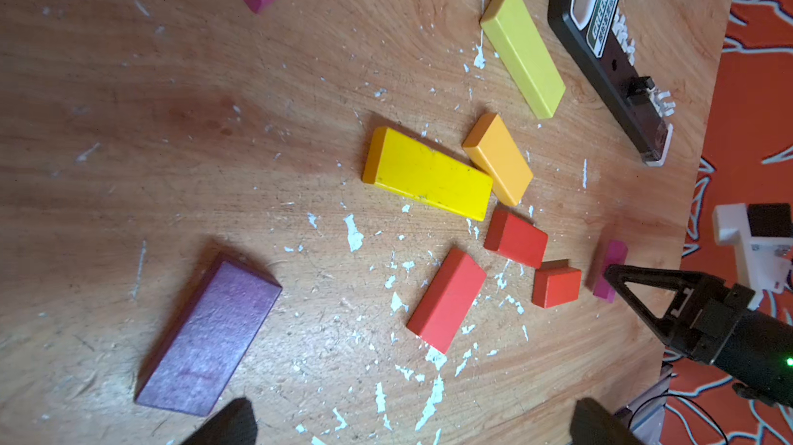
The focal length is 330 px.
Is the fingertip distance to the orange block at <497, 158> shorter than 9 centimeters?
no
What's the planar correction from the current tool axis to the long yellow block at <426, 175>, in cm? A rough figure will do.
right by 1 centimeter; up by 3 centimeters
Left or right of the gripper: the longer red block at <446, 301>?
right
left/right + up/down from the tool axis to the lime block at <523, 50>
Measure in cm. A rough figure will do.
right by 8 centimeters; up by 9 centimeters
How distant is the purple block at <209, 334> from the gripper fingertips, in cm? A rough figure will do.
approx. 9 centimeters
Give the along-axis distance from the fingertip plane to the longer red block at <446, 301>. Measure in cm. A rough figure will do.
approx. 11 centimeters
